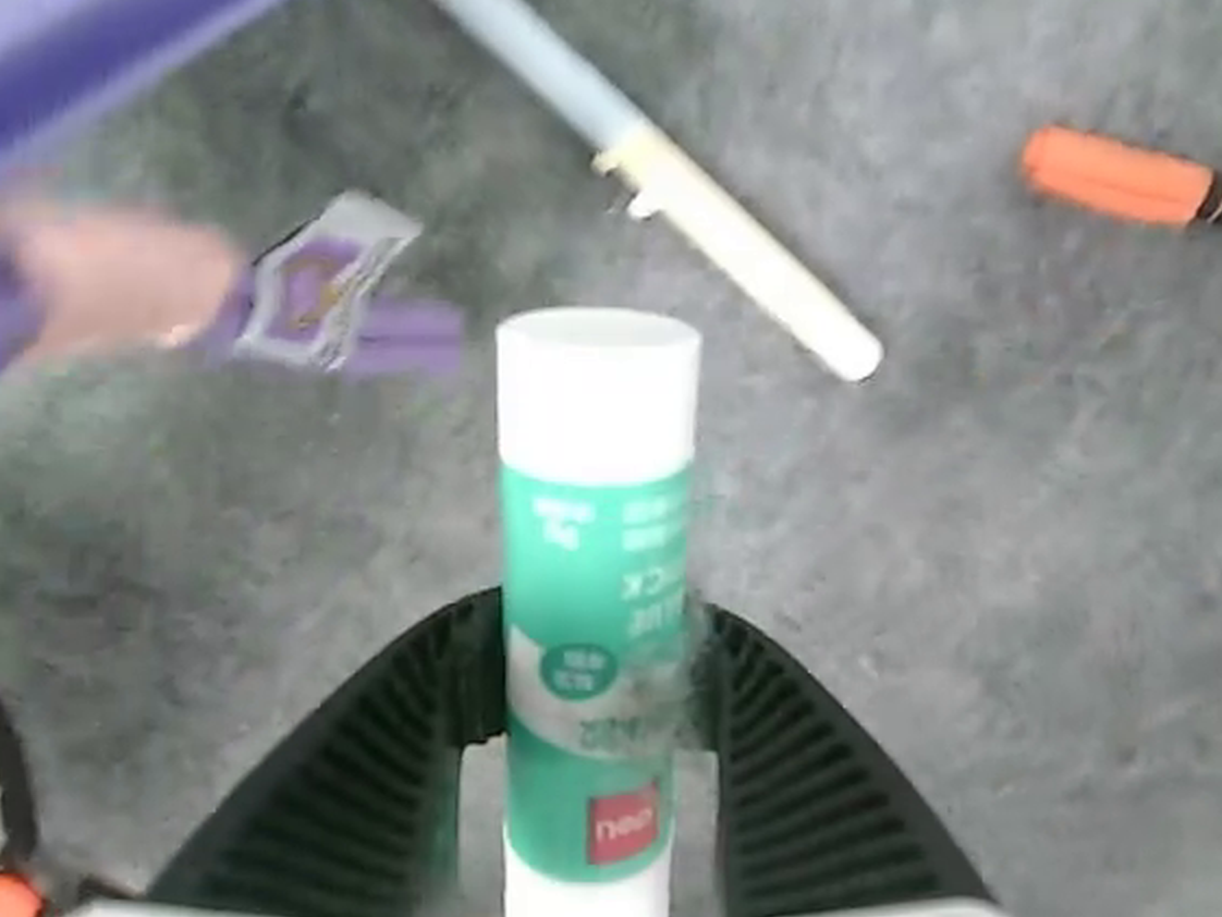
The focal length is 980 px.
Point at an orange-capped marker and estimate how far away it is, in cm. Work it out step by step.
Position in the image: (1155, 184)
Edges: (1168, 225), (1187, 160)
Span in pixels = sqrt((1187 - 1168)^2 + (225 - 160)^2) = 68 px
Real span ≈ 1.5 cm
Distance from the camera = focal length * real span / span in pixels = 980 * 1.5 / 68 = 21.6 cm
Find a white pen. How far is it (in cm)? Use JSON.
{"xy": [634, 155], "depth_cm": 22.7}
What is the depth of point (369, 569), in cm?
25.6
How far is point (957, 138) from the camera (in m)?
0.236
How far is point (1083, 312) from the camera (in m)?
0.245
